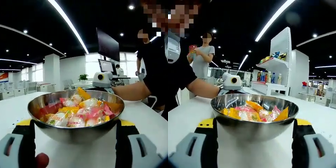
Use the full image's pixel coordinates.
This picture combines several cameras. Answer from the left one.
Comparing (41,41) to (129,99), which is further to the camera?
(41,41)

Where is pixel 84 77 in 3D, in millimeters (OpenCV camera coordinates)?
(8, -270, 2927)

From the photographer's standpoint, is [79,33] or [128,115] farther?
[79,33]

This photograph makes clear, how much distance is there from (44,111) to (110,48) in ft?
3.483

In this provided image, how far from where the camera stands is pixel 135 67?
4139 millimetres

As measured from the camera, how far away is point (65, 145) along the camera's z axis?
0.130 m

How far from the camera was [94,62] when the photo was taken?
480.8cm

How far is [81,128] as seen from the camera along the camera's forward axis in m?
0.062

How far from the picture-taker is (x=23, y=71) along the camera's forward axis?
16.985 ft

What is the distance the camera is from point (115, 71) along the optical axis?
42.33 inches

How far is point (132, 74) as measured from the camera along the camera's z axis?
4.235 meters

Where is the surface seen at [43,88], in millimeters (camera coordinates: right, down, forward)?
(-1604, 173, 2658)

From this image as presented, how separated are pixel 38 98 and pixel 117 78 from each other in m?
0.739

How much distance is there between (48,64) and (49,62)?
6.14 inches

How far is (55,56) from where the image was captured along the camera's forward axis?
4067mm

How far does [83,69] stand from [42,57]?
9.830 feet

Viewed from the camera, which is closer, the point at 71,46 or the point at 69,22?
the point at 69,22
